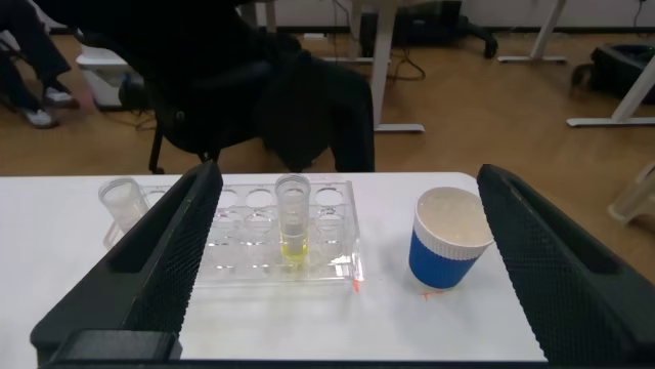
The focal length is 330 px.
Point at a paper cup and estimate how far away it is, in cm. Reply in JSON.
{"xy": [451, 235], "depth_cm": 29.4}
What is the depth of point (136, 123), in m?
1.873
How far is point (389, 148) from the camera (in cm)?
173.6
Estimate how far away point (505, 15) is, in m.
2.999
